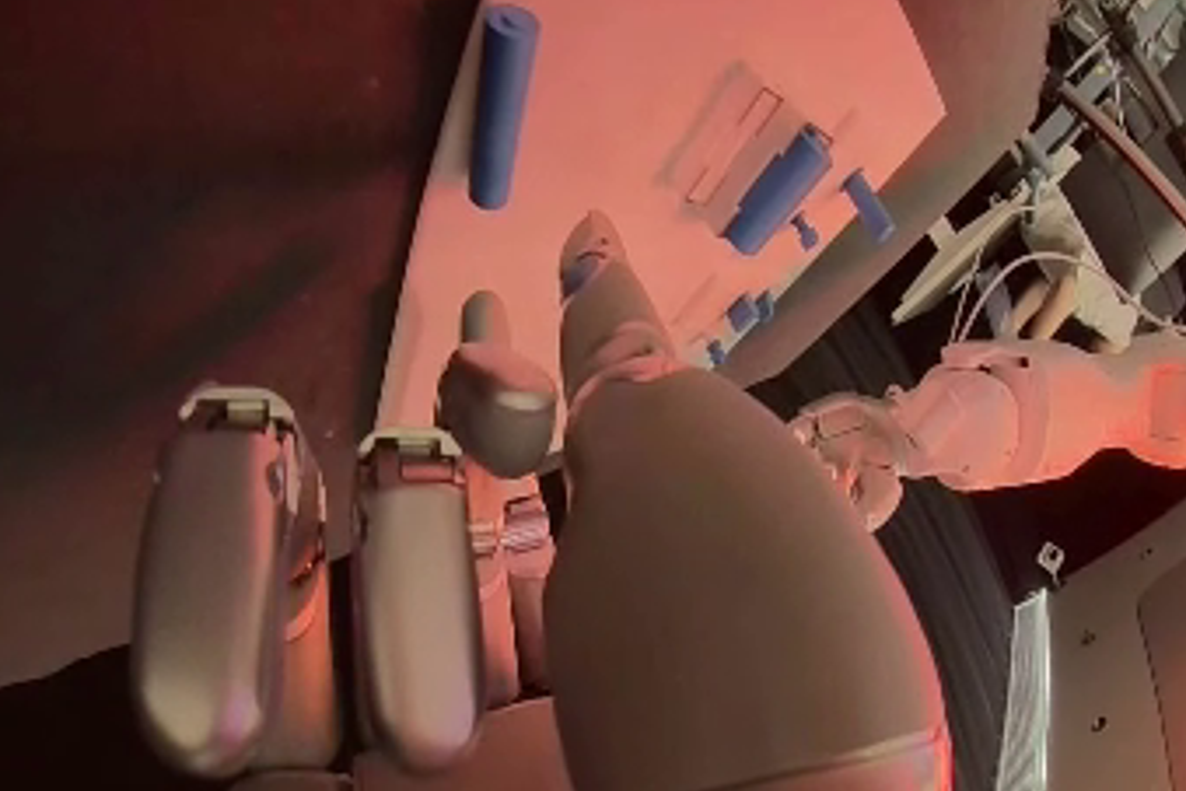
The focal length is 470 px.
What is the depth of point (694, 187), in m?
0.194
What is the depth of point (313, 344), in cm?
16.2
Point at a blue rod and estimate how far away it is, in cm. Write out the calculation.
Pixel: (505, 106)
Opposite edges: (490, 209), (513, 4)
Span in the image = sqrt((513 - 490)^2 + (209 - 4)^2) = 206 px
True span: about 4.9 cm
Depth = focal length * true span / span in the image = 470 * 4.9 / 206 = 11.2 cm
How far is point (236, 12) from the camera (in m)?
0.070
